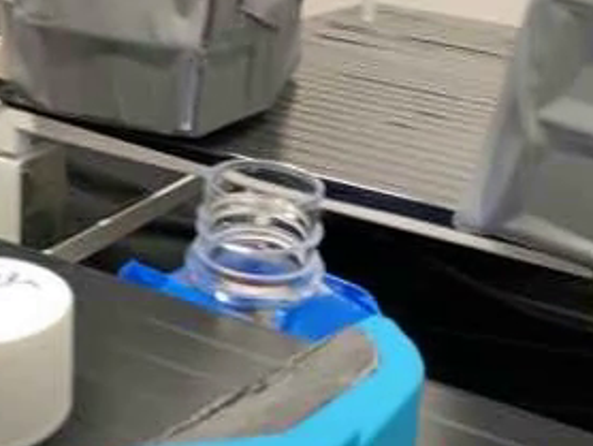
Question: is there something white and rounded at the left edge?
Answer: Yes, there is.

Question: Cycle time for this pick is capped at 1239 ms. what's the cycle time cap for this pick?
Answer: 1239 ms

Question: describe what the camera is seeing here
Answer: An open clear plastic bottle neck with blue material around it sits behind a dark surface with a bright blue edge, with a white cylindrical object at left and grey wrapped objects on a ridged surface behind.

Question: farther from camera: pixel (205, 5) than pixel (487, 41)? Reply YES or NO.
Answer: NO

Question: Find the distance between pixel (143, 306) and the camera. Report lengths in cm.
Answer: 24.4 cm

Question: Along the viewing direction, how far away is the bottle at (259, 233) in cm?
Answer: 26.1 cm

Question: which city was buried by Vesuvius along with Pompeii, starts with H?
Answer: Herculaneum

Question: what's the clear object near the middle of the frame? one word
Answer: Bottle

